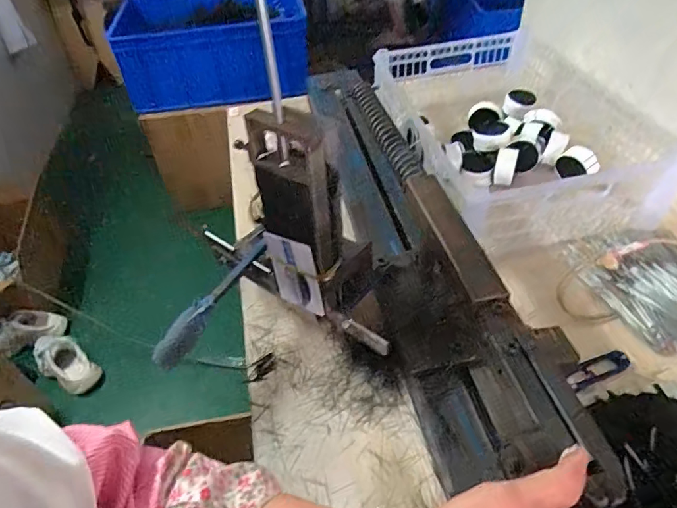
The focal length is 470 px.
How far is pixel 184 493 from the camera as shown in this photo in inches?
10.82

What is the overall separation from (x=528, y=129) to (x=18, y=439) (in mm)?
696

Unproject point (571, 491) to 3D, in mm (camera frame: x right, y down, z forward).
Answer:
(116, 119, 238)

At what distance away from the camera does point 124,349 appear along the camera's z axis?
135.6 cm

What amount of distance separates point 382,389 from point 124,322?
3.584 feet

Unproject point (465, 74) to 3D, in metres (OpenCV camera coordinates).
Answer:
(0.214, -0.305, 0.810)

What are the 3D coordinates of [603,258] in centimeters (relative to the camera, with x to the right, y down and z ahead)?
(29.0, 0.6, 52.8)

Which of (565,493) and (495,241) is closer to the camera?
(565,493)

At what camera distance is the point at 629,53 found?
0.683 m

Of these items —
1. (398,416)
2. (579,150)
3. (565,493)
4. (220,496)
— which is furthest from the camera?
(579,150)

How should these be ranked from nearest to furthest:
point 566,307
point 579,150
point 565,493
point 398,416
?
point 565,493 → point 398,416 → point 566,307 → point 579,150

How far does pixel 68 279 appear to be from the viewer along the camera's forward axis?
4.156 ft

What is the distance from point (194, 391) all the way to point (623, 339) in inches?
47.53

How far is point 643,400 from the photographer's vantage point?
0.446m

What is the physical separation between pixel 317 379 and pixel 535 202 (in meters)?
0.314

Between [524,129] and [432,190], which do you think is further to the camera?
[524,129]

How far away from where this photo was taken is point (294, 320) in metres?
0.551

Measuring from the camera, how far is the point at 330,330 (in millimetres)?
531

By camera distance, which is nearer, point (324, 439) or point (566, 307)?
point (324, 439)

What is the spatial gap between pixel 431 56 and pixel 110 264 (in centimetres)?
95.8

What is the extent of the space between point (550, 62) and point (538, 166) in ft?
0.669

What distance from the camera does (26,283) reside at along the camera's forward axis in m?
1.266

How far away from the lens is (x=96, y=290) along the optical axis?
4.272 ft
